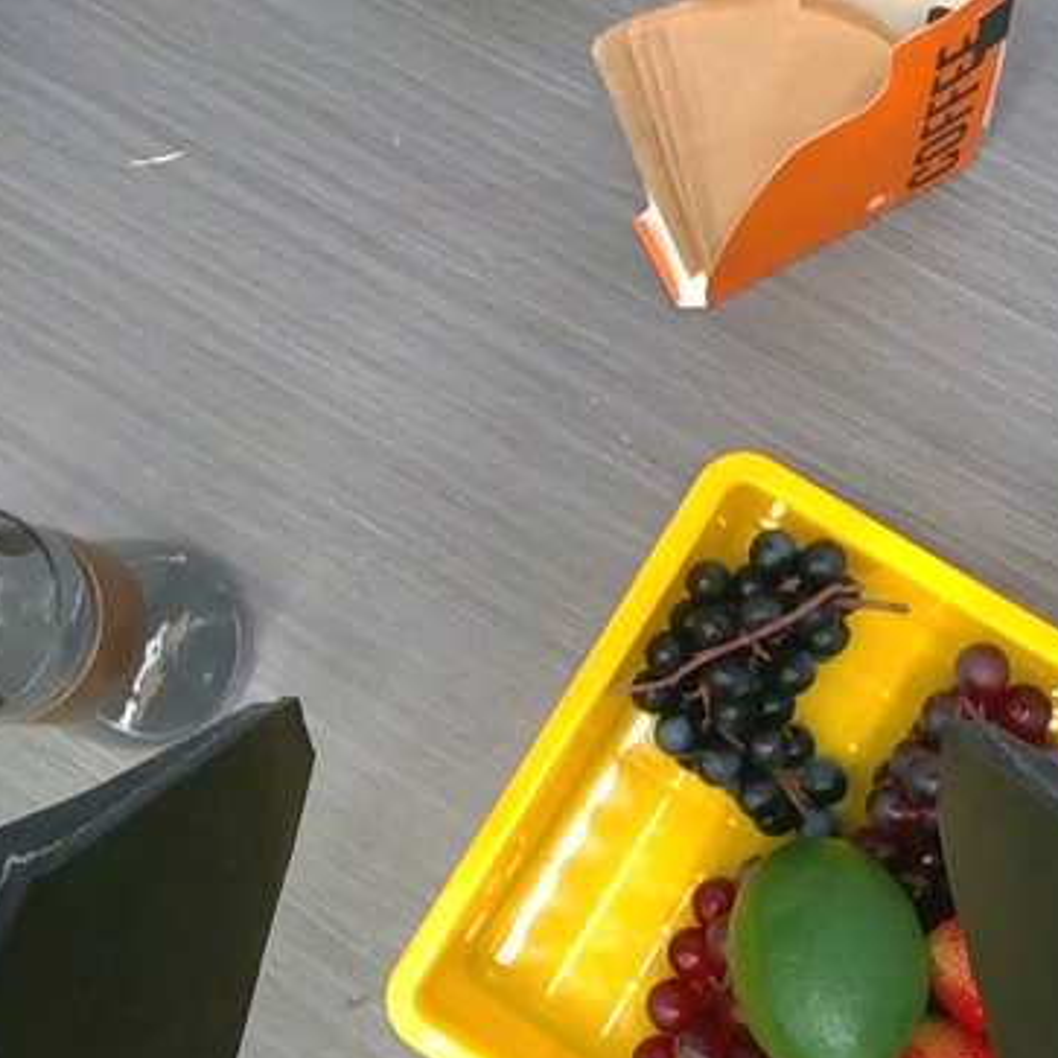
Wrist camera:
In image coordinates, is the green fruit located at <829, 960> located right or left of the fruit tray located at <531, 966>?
Right.
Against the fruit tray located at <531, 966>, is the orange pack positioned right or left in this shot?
Right.
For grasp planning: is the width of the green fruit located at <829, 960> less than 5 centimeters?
No.
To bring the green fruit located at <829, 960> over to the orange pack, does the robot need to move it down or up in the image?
Up.
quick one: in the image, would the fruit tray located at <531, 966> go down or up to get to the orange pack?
Up.
